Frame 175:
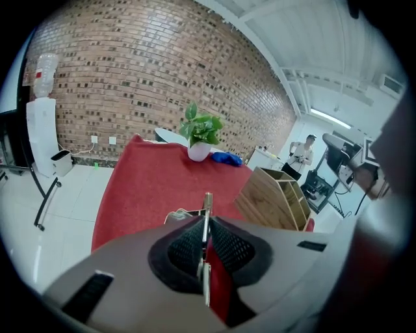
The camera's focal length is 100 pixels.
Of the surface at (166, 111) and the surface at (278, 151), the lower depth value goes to the surface at (166, 111).
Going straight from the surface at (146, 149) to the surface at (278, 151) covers 176 inches.
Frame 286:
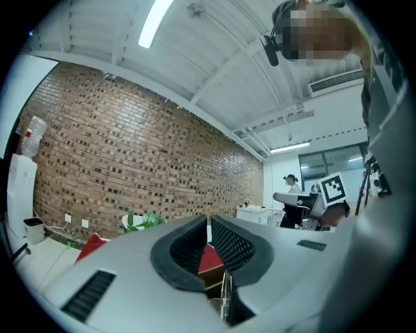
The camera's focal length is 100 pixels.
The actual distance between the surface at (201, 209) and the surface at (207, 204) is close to 7 inches.
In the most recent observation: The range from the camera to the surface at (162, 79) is 64 inches.
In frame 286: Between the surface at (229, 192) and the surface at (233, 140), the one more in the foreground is the surface at (229, 192).
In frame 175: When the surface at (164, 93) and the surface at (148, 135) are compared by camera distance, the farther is the surface at (148, 135).
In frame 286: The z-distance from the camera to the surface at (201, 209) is 70 inches.
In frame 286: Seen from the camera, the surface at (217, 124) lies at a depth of 97 inches.
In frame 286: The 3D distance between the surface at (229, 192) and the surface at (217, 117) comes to 83 inches.
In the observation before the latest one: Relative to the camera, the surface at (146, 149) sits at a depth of 14 inches.
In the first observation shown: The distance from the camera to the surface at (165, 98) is 41 inches.
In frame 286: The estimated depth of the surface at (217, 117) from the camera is 106 inches.
